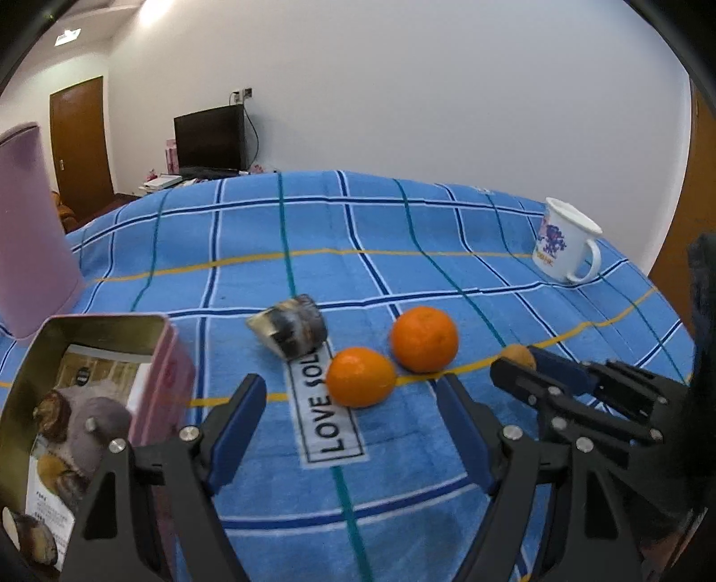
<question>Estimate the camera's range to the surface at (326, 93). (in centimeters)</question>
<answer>Approximately 110.8 centimeters</answer>
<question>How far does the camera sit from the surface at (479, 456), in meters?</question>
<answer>Approximately 0.069 meters</answer>
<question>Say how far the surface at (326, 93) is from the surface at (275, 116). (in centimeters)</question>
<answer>Approximately 36.3 centimeters</answer>
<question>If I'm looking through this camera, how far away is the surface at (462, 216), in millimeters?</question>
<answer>Approximately 344 millimeters</answer>
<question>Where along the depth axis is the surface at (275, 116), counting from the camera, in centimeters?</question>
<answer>Approximately 128.8 centimeters</answer>
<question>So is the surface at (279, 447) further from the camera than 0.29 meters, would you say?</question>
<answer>Nope</answer>
